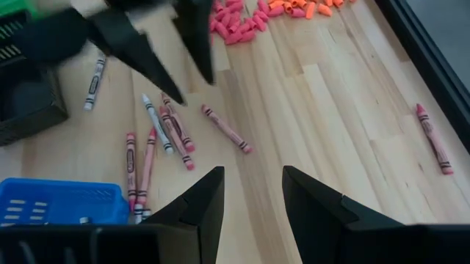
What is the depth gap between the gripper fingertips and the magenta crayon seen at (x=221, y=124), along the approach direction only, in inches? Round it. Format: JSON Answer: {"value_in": 7}
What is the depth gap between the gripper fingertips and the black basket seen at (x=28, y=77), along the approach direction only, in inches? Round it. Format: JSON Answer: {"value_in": 9}
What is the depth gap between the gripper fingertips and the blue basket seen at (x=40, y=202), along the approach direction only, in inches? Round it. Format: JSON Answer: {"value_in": 4}
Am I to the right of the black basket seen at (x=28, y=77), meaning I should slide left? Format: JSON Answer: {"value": true}
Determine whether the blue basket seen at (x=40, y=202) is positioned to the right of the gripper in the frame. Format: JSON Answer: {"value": false}
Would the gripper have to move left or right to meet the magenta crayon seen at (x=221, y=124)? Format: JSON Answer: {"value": "left"}
